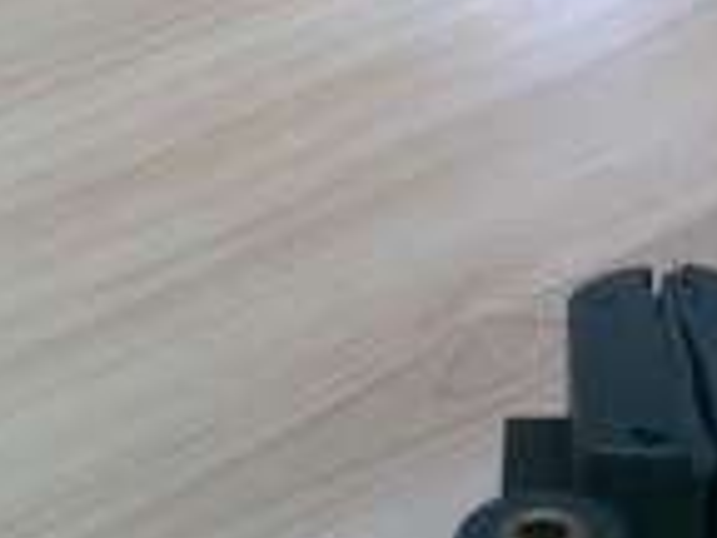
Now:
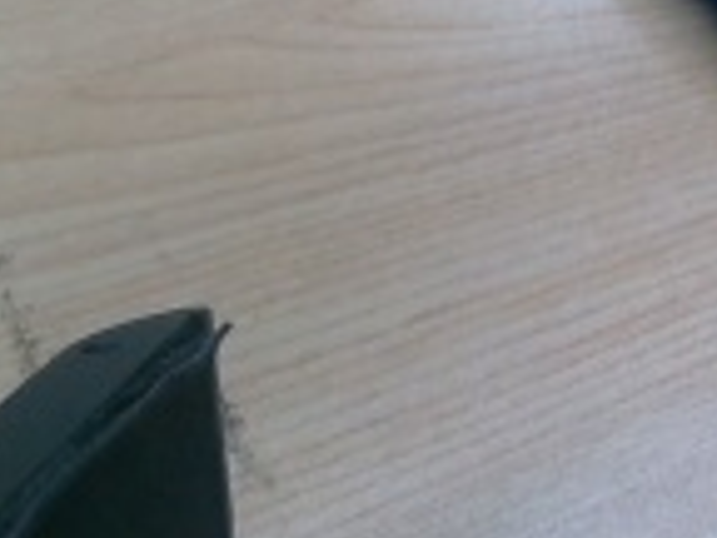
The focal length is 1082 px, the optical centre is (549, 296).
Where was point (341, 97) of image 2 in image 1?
out of view
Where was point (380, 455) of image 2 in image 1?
out of view
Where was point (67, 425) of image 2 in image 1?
on the gripper
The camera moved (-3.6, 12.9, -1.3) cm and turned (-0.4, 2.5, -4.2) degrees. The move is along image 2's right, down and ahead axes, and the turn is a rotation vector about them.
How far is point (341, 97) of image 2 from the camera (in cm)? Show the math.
Match in image 1: out of view, so can't triangulate
Estimated depth: about 17.0 cm
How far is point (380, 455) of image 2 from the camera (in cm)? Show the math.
Match in image 1: out of view, so can't triangulate
Estimated depth: about 13.8 cm
